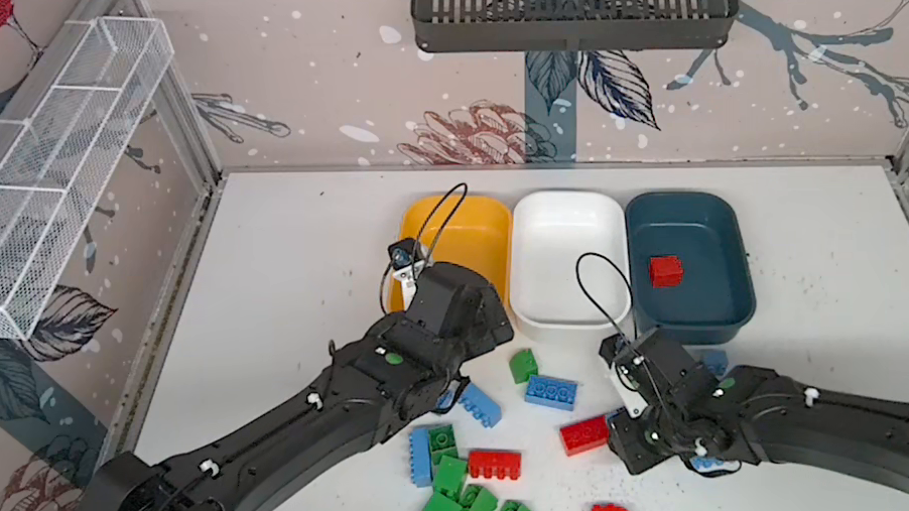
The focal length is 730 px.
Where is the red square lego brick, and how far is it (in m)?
(667, 270), 1.063 m
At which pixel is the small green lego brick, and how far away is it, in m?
(523, 364), 0.973 m
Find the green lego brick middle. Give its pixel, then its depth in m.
(479, 503), 0.852 m
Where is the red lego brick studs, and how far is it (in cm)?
(482, 463), 87.8 cm
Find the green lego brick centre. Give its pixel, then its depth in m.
(449, 473), 0.877 m
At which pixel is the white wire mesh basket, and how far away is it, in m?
(30, 225), 0.753 m
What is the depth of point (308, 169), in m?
1.253
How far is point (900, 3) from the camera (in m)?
1.050
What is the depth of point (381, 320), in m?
0.680
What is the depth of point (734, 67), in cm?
114.3
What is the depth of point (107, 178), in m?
0.801
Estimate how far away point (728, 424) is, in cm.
63.8
